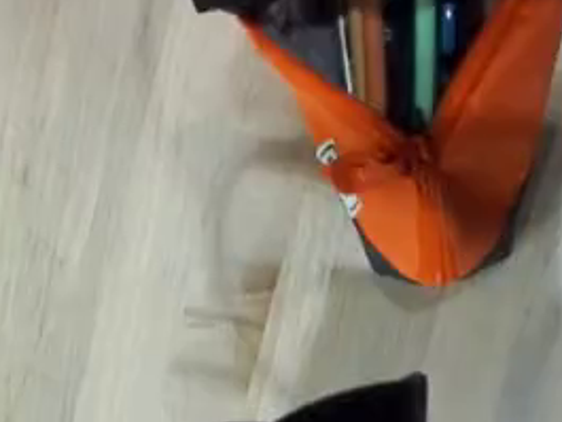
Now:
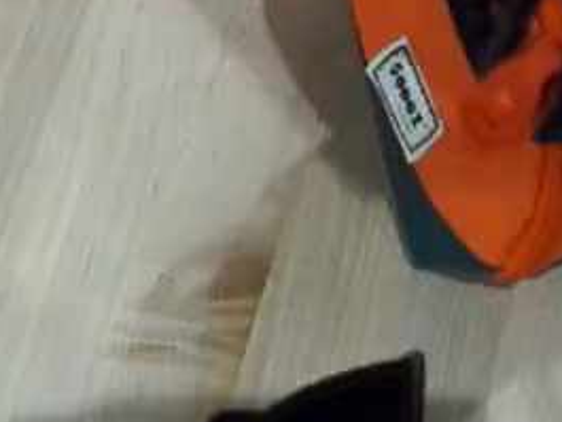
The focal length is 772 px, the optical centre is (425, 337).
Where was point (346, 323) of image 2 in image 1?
[330, 311]
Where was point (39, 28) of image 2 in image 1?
[121, 104]
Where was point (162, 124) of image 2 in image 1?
[205, 172]
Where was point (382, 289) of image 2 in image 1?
[355, 287]
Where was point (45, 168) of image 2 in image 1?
[134, 207]
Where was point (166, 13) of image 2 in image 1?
[203, 86]
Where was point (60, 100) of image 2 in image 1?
[139, 158]
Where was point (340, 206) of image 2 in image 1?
[326, 228]
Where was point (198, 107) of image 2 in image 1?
[228, 158]
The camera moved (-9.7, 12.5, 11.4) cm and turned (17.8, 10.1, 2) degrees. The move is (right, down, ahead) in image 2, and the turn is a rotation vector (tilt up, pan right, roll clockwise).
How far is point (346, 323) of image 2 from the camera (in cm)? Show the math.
Match in image 1: (330, 311)
Lens distortion: small
Corrected for the turn = (330, 311) rotated by (-17.8, -10.1, -2) degrees = (183, 567)
Shift in y = 567 - 323 = 244 px
Pixels from centre = 567 - 337 = 230 px
Depth = (focal length * move down - pixels from centre * move ahead) / shift = (772 * 12.5 - 230 * 11.4) / 244 = (9650 - 2622) / 244 = 7028 / 244 = 28.8 cm
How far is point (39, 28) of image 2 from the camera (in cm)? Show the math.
Match in image 1: (121, 104)
Lens distortion: small
Corrected for the turn = (121, 104) rotated by (-17.8, -10.1, -2) degrees = (-37, 355)
Shift in y = 355 - 28 = 327 px
Pixels from centre = 355 - 337 = 18 px
Depth = (focal length * move down - pixels from centre * move ahead) / shift = (772 * 12.5 - 18 * 11.4) / 327 = (9650 - 205.2) / 327 = 9444.8 / 327 = 28.9 cm
